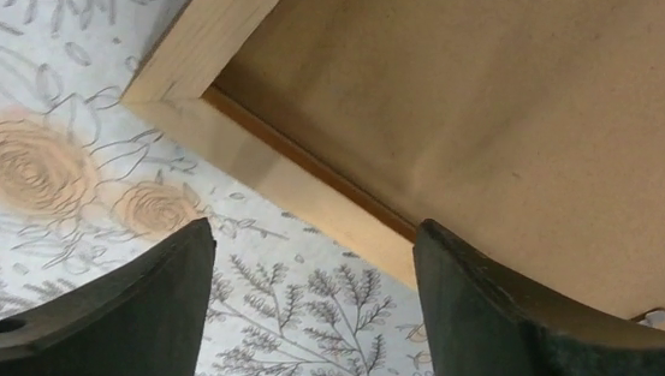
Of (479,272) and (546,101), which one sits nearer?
(479,272)

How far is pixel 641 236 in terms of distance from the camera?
17.9cm

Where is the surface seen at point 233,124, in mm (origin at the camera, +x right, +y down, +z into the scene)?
(-26, -17, 134)

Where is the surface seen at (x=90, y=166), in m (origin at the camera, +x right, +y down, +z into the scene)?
(-0.077, -0.007, 0.162)

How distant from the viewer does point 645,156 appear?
15.9 centimetres

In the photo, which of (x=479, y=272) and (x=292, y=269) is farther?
(x=292, y=269)

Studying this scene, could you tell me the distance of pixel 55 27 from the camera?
0.438 feet

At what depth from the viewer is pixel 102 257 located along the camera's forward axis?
0.19m

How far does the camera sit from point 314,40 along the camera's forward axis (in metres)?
0.13

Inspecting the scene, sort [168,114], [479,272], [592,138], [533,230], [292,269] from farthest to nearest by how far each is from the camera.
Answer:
[292,269] > [533,230] > [592,138] > [168,114] > [479,272]

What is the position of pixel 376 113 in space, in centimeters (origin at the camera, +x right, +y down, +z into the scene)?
(1.2, -2.1, 14.4)

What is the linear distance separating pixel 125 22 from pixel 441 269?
10.2 centimetres

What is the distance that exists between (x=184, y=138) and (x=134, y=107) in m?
0.01

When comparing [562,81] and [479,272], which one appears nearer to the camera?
[479,272]

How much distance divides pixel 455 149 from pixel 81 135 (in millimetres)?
112

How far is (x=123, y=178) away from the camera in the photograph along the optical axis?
0.541 feet

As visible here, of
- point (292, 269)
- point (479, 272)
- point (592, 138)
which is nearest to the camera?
point (479, 272)

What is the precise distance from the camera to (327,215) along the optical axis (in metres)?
0.15

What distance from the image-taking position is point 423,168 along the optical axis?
156 millimetres

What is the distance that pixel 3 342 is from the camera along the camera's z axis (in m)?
0.06

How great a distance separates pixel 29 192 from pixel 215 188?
61 mm
